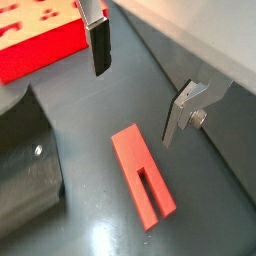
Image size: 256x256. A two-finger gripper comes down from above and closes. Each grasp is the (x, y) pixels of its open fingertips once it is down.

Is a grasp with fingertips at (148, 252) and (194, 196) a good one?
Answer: No

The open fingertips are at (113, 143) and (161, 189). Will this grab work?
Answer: No

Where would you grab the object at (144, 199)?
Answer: [[118, 187], [159, 160]]

